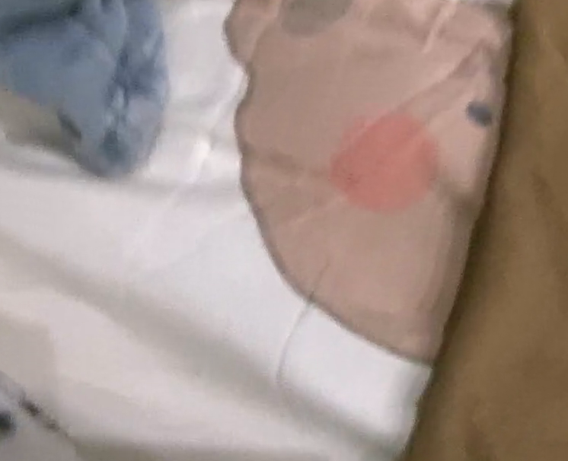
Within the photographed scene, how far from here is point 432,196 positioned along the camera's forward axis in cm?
18.6

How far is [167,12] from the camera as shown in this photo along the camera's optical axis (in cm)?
21.5

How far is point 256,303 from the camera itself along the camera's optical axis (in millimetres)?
178

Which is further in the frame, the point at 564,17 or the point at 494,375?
the point at 564,17

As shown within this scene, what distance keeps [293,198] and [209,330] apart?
0.171ft

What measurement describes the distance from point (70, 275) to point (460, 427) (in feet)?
0.460

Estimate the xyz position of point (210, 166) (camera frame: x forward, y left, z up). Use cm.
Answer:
(19.3, 2.6, 2.3)

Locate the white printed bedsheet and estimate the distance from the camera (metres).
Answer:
(122, 292), 0.180 metres

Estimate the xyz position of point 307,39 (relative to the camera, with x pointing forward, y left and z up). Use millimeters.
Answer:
(207, -7, 75)

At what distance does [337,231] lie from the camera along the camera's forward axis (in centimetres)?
18.4

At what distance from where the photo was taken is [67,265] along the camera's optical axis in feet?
0.600

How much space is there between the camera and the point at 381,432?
0.165 meters

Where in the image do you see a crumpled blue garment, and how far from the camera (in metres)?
(62,11), 0.171 metres

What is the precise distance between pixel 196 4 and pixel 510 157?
0.451 feet

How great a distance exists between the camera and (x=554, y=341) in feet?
0.550

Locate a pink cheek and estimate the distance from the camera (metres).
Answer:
(366,163), 0.191 metres

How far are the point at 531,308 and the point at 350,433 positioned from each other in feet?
0.241

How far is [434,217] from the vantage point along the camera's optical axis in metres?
0.184
